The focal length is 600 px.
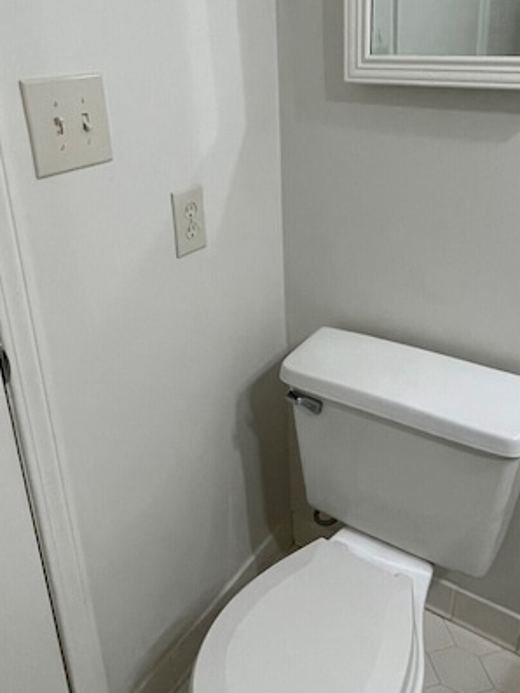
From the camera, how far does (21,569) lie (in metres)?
0.99

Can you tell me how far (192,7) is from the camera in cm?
91

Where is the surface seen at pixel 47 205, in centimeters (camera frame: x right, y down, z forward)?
(-28, -20, 82)

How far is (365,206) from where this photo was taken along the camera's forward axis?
1.13 m

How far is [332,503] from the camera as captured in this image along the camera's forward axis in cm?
128

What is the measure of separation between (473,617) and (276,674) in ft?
2.29

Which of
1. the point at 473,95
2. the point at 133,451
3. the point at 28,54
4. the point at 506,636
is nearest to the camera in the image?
the point at 28,54

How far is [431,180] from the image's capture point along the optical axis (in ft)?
3.39

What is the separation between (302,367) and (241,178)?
14.9 inches

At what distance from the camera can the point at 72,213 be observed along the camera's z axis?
0.86 meters

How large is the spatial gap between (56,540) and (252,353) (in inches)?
20.4

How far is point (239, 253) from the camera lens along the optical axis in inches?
47.2

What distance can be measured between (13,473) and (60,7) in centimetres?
64

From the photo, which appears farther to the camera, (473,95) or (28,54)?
(473,95)

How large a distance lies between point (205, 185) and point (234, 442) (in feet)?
1.93

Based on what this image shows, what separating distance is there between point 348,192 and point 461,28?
0.36 metres

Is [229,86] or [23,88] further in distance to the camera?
[229,86]

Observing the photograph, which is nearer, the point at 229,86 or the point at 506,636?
the point at 229,86

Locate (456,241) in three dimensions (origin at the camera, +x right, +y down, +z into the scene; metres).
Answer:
(0.36, -0.20, 1.06)

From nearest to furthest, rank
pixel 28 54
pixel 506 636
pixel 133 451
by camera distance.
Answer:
pixel 28 54 → pixel 133 451 → pixel 506 636

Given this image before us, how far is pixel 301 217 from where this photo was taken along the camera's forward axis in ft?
4.06

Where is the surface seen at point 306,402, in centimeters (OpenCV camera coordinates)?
(9, 9, 118)

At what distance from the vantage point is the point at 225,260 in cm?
117
